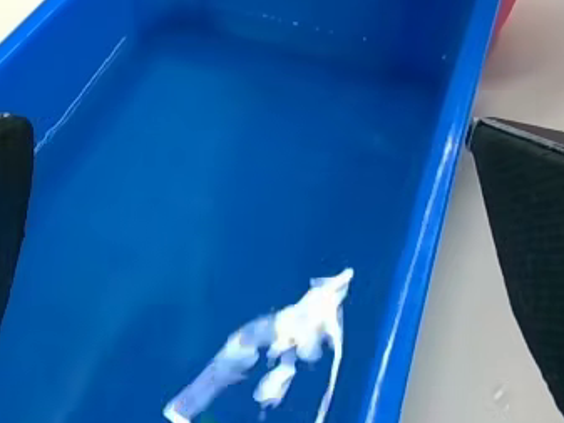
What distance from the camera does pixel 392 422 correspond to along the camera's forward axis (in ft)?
0.592

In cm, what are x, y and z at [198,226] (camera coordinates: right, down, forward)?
(-3.7, 0.6, 28.1)

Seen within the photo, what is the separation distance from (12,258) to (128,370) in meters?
0.164

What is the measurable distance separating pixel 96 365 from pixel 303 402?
0.250ft

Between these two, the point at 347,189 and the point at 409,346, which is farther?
the point at 347,189

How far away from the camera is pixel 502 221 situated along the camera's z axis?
0.312 ft

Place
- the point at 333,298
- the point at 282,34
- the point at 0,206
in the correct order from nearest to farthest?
1. the point at 0,206
2. the point at 333,298
3. the point at 282,34

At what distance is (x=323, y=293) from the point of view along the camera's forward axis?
0.263m

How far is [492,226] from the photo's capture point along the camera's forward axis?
9.9cm

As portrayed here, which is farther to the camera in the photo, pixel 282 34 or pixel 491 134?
pixel 282 34

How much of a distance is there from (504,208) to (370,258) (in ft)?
0.593

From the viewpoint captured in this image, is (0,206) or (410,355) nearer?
(0,206)

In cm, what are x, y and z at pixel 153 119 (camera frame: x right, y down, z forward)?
(-6.6, -4.7, 32.9)

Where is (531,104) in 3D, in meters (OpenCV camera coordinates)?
(0.133, -0.058, 0.363)

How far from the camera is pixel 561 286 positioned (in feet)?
0.263

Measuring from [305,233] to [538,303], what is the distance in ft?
0.646

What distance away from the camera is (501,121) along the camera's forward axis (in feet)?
0.319

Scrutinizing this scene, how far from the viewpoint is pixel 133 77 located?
355 millimetres

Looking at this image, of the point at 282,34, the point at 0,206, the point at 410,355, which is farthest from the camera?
the point at 282,34

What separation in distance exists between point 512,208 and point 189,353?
174mm

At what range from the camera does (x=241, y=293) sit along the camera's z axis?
0.261m

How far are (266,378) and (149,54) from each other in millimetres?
212

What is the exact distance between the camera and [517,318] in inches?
3.73
